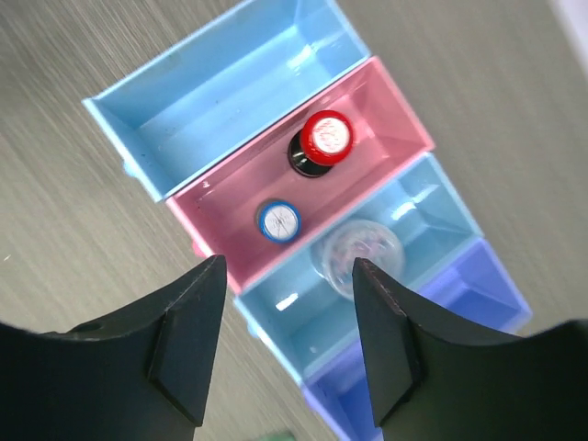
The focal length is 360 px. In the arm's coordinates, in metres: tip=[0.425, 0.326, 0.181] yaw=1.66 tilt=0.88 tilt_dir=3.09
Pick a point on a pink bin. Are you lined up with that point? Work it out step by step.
Pink bin: at (215, 209)
Where the gripper would land, going straight down: (260, 240)
Error right in the image ≈ -0.037 m
Error up in the image ≈ 0.026 m
Image right, in the arm's axes = (cos(yaw), sin(yaw)) = (cos(1.66), sin(1.66)) = (-0.089, 0.996)
Image up, in the arm's axes = (-sin(yaw), cos(yaw)) = (-0.996, -0.089)
Move = error right * image right + error up * image up = -0.037 * (-0.089, 0.996) + 0.026 * (-0.996, -0.089) = (-0.023, -0.039) m
New position = tip + move = (0.425, 0.326) + (-0.023, -0.039) = (0.402, 0.287) m
Distance to move = sqrt((-0.023)^2 + (-0.039)^2) = 0.045 m
Lined up (within 0.02 m)? 0.045 >= 0.02, so no
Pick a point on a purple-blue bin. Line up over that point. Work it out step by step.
Purple-blue bin: at (474, 288)
Where the gripper would land, going straight down: (260, 240)
Error right in the image ≈ 0.192 m
Error up in the image ≈ -0.042 m
Image right, in the arm's axes = (cos(yaw), sin(yaw)) = (cos(1.66), sin(1.66)) = (-0.089, 0.996)
Image up, in the arm's axes = (-sin(yaw), cos(yaw)) = (-0.996, -0.089)
Move = error right * image right + error up * image up = 0.192 * (-0.089, 0.996) + (-0.042) * (-0.996, -0.089) = (0.025, 0.195) m
New position = tip + move = (0.425, 0.326) + (0.025, 0.195) = (0.450, 0.521) m
Distance to move = sqrt(0.025^2 + 0.195^2) = 0.197 m
Already lined up (within 0.02 m)? 0.197 >= 0.02, so no
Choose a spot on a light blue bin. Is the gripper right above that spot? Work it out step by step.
Light blue bin: at (182, 112)
Where the gripper would land, going straight down: (260, 240)
Error right in the image ≈ -0.064 m
Error up in the image ≈ 0.103 m
Image right, in the arm's axes = (cos(yaw), sin(yaw)) = (cos(1.66), sin(1.66)) = (-0.089, 0.996)
Image up, in the arm's axes = (-sin(yaw), cos(yaw)) = (-0.996, -0.089)
Move = error right * image right + error up * image up = -0.064 * (-0.089, 0.996) + 0.103 * (-0.996, -0.089) = (-0.097, -0.073) m
New position = tip + move = (0.425, 0.326) + (-0.097, -0.073) = (0.328, 0.253) m
Distance to move = sqrt((-0.097)^2 + (-0.073)^2) = 0.121 m
Lined up (within 0.02 m)? 0.121 >= 0.02, so no
